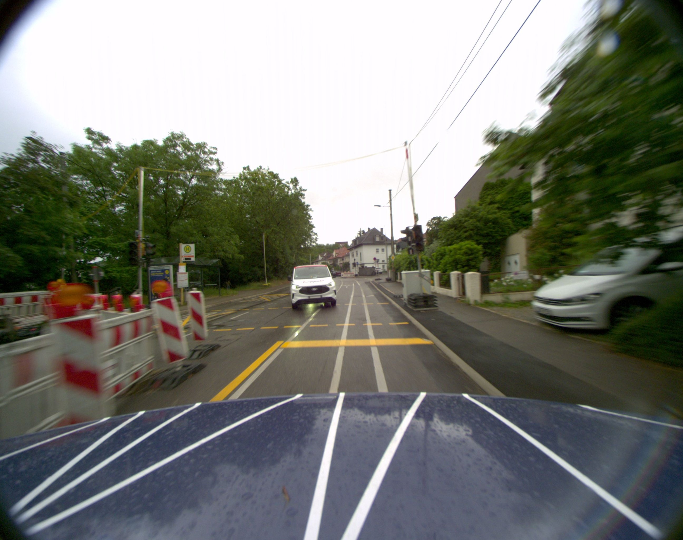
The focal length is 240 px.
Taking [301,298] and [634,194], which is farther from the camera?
[301,298]

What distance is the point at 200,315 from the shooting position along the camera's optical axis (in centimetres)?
474

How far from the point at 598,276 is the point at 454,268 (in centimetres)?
717

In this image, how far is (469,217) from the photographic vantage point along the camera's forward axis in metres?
17.0

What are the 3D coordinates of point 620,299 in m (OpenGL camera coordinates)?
(4.78, -0.45, -4.14)

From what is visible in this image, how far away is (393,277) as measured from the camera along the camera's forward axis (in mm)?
24573

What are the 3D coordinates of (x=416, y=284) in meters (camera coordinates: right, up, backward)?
(2.79, -0.43, -9.09)

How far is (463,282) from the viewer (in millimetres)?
9863

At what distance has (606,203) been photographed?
9.21ft

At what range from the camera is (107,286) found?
627 inches

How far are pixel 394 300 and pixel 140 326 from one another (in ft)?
33.3

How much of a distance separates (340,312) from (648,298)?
7749 millimetres

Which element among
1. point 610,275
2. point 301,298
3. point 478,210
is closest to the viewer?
point 610,275

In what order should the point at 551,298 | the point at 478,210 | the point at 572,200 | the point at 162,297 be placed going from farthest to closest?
the point at 478,210 > the point at 162,297 > the point at 551,298 > the point at 572,200

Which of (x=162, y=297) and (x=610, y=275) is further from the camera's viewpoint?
(x=162, y=297)

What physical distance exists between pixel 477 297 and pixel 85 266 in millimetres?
19266

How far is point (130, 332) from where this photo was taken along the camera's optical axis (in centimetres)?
349

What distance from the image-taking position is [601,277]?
3698mm

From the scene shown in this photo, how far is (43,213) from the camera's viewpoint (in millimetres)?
9145

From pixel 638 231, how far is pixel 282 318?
8880 millimetres

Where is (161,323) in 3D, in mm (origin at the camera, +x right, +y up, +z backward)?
(-2834, -796, -3741)

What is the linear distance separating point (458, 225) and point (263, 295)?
621 inches

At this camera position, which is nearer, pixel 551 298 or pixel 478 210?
pixel 551 298
